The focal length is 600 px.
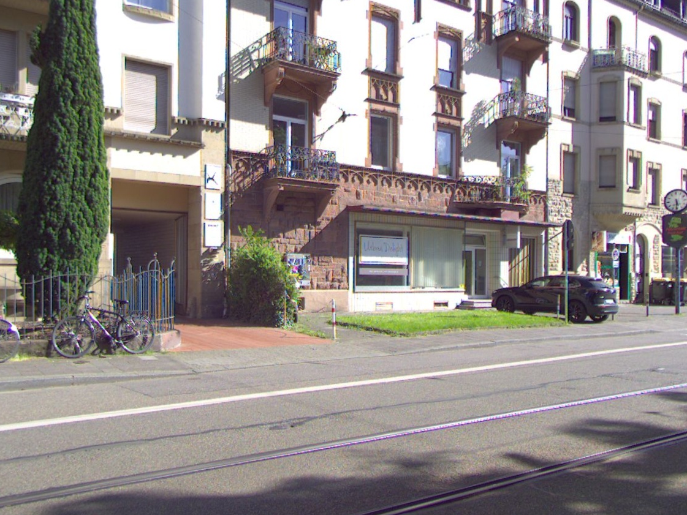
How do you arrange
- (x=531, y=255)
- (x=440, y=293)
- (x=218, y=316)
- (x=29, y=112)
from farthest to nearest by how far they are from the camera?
(x=531, y=255), (x=440, y=293), (x=218, y=316), (x=29, y=112)

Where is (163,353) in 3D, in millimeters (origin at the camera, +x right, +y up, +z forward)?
(-3269, -1668, 10657)

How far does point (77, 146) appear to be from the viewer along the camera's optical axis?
10.7m

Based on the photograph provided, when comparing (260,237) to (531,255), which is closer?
(260,237)

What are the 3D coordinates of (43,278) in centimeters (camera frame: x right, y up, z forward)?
(-537, -36, 1031)

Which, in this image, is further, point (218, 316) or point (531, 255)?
point (531, 255)

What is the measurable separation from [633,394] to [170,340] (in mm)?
8017

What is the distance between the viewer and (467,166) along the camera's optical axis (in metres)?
25.7

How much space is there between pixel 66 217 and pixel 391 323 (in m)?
8.40

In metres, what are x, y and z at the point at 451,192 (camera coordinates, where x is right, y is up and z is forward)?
(4.30, 2.52, 25.05)

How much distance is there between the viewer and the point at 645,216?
113ft

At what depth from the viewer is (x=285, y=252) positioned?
19.6 metres

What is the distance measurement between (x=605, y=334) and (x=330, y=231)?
9048mm

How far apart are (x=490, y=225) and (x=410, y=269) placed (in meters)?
4.97

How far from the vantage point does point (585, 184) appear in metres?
30.9

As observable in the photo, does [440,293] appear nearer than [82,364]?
No

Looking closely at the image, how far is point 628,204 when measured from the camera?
31.2 meters

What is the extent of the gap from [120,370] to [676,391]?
773 cm

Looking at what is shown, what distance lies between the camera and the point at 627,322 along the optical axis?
20.5m

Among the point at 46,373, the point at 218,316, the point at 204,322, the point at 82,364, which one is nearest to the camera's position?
the point at 46,373

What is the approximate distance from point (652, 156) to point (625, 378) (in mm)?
29639

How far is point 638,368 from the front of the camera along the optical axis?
33.3 ft

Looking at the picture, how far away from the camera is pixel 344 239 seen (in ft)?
70.8
